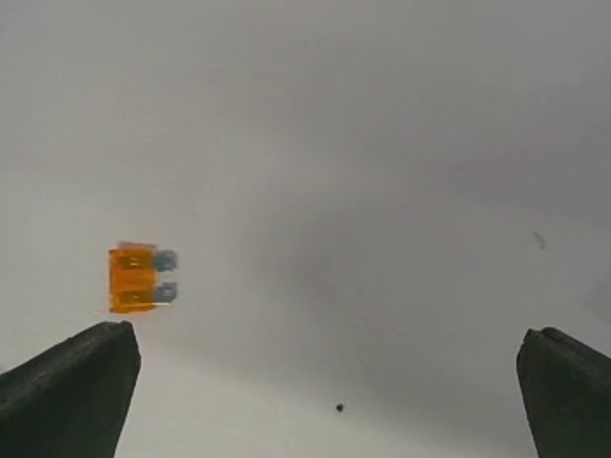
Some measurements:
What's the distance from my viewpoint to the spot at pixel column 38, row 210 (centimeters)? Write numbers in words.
Twenty-one centimetres
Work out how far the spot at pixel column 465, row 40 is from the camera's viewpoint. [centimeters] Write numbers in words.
Nineteen centimetres
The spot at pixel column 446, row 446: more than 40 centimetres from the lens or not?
Nope
